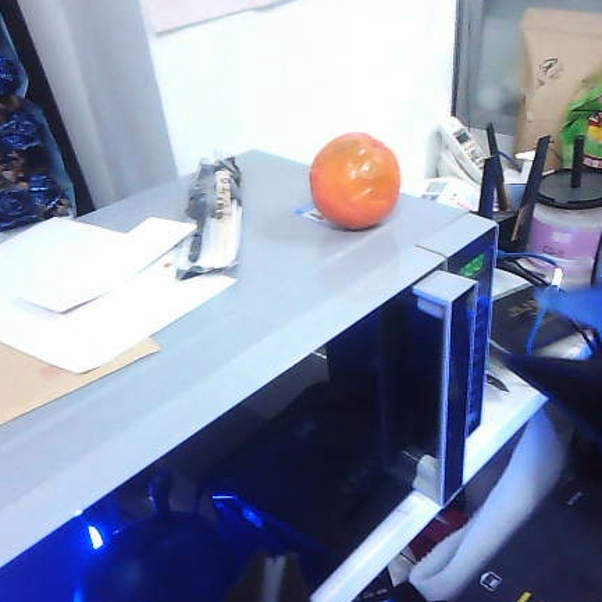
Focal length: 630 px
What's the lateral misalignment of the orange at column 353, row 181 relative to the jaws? Right by 1.9 cm.
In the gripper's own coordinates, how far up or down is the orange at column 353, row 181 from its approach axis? Down by 7.0 cm.
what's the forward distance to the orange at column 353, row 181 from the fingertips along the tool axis Around 41.6 cm.
